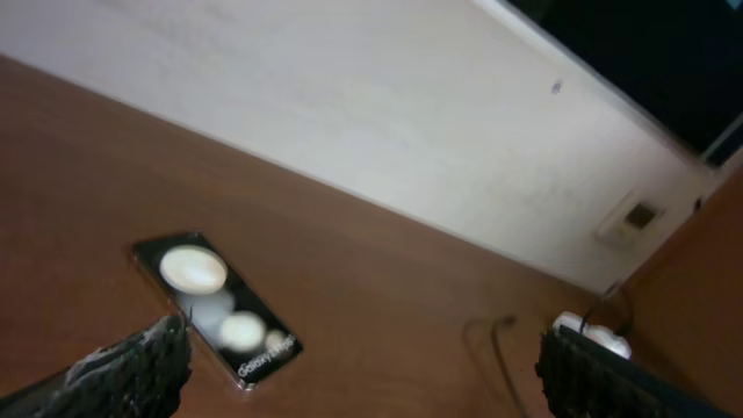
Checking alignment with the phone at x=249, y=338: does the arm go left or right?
Left.
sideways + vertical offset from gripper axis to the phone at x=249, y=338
10.0 centimetres left, then 15.7 centimetres down.
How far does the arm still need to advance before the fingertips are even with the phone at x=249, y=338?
About 15.8 centimetres.
